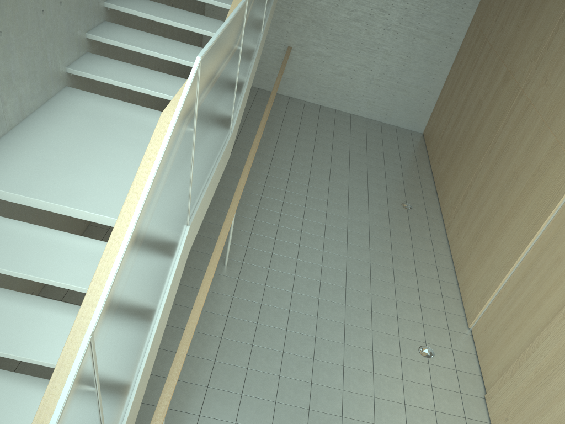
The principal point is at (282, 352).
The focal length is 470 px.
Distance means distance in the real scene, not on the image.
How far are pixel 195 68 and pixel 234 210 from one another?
8.07 ft

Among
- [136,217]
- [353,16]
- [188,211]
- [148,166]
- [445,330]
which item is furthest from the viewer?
[353,16]

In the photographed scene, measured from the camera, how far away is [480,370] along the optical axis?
527cm

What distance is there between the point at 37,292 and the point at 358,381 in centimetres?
331

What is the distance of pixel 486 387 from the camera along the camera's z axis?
5.05 m

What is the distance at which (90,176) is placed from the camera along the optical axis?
11.1 ft

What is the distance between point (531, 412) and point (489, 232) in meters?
2.57

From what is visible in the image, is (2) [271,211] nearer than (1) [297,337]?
No

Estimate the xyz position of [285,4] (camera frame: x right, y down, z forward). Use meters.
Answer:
(0.05, -6.24, 8.42)

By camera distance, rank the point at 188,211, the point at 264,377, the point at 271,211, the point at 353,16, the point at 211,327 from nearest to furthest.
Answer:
the point at 188,211 < the point at 264,377 < the point at 211,327 < the point at 271,211 < the point at 353,16

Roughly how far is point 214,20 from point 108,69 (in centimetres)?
141

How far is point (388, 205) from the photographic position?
7.38 metres

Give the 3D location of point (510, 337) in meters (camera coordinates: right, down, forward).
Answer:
(2.35, -0.16, 4.82)

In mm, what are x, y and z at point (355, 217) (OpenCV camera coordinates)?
(1070, -1992, 6913)

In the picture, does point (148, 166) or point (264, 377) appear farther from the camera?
point (264, 377)

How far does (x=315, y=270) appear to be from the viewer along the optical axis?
5.85 m

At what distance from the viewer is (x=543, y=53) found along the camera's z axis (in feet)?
17.8

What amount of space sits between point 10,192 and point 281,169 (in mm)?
5020

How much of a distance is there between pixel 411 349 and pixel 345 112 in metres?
6.51

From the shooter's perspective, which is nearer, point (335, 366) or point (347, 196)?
point (335, 366)

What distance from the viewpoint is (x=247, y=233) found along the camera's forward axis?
6.06m

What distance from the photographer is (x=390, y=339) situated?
5299mm

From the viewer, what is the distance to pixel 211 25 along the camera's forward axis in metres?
4.82
